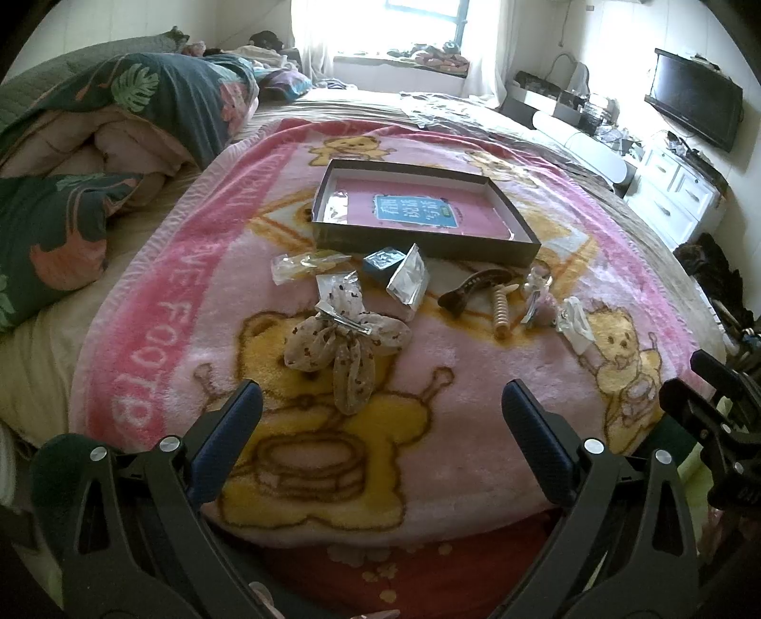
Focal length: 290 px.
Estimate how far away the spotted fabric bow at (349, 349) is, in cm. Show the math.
True span ≈ 6.5 cm
Edges: (309, 318), (375, 369)
Span in the image = √((375 - 309)² + (369 - 318)²) = 83 px
Distance from the camera = focal length · true span / span in the image = 290 · 6.5 / 83 = 22.7 cm
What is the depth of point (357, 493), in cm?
18.9
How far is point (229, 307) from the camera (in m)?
0.274
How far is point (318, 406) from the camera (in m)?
0.213
